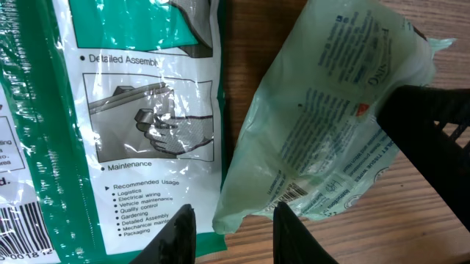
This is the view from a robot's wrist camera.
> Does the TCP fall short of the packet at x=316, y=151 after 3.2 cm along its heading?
No.
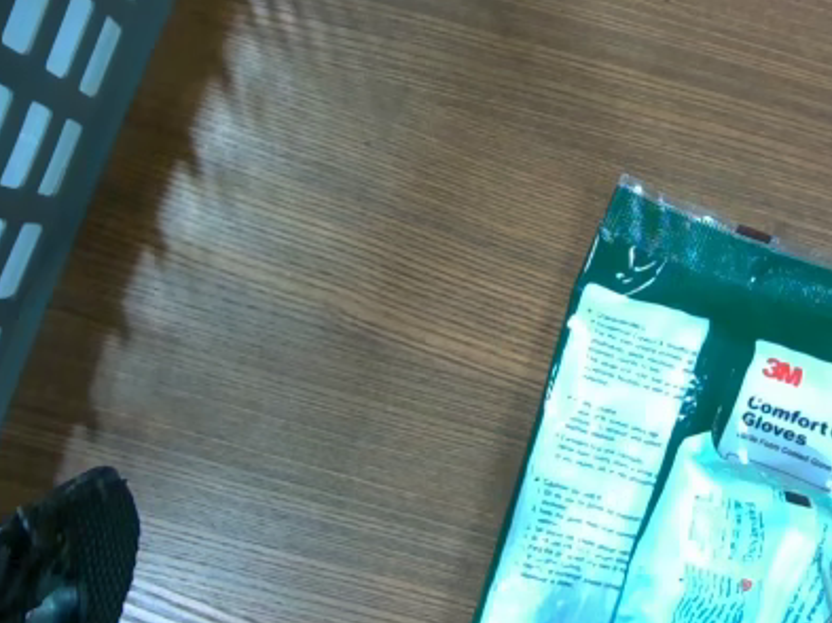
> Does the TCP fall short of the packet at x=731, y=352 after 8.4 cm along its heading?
Yes.
